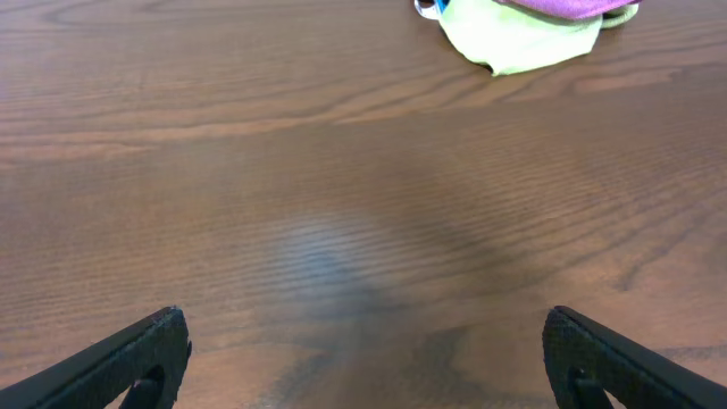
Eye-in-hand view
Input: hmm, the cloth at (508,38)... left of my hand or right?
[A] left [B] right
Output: B
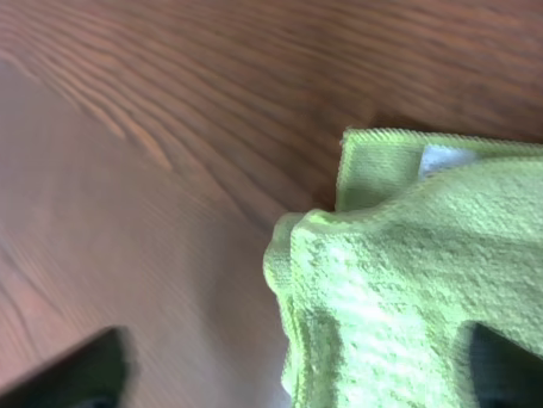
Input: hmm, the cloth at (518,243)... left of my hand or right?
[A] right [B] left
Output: A
